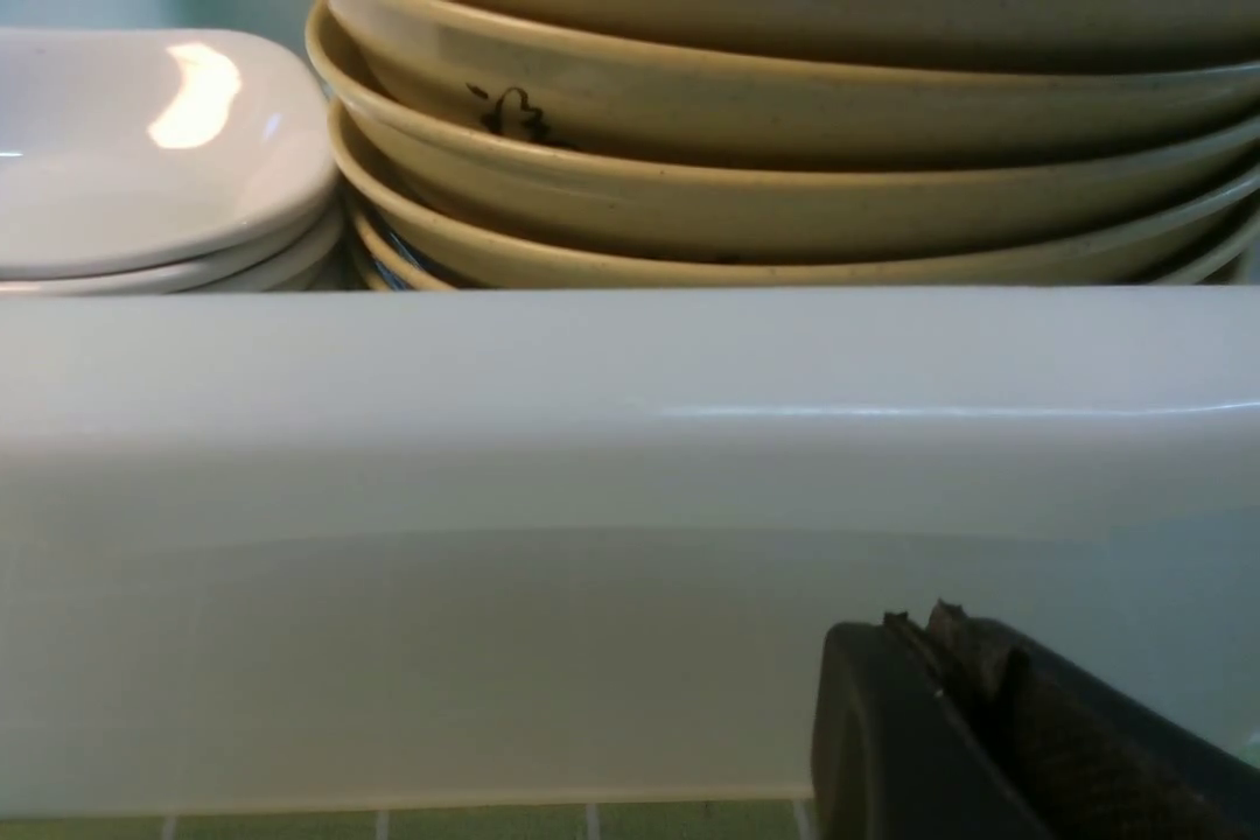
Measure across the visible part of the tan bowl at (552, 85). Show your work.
Physical size ≈ 14.9 cm
Opposite edges: (371, 66), (1208, 130)
Size in pixels = √((1208 - 371)² + (130 - 66)²) = 839 px
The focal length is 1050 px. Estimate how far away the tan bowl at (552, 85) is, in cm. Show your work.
Distance from the camera = focal length · physical size / size in pixels = 1050 · 14.9 / 839 = 18.6 cm
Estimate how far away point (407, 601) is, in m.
0.156
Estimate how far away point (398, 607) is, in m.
0.158
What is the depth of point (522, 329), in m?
0.141
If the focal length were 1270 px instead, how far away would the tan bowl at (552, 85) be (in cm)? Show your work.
Distance from the camera = focal length · physical size / size in pixels = 1270 · 14.9 / 839 = 22.6 cm
